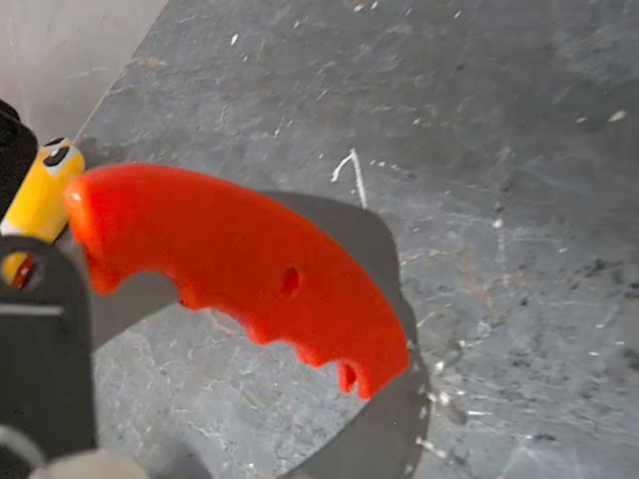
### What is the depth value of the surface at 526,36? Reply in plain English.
About 41.0 centimetres.

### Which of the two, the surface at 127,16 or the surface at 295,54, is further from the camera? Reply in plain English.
The surface at 127,16, it's more distant.

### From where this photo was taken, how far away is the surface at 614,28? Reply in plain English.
The surface at 614,28 sits about 38.3 centimetres away.

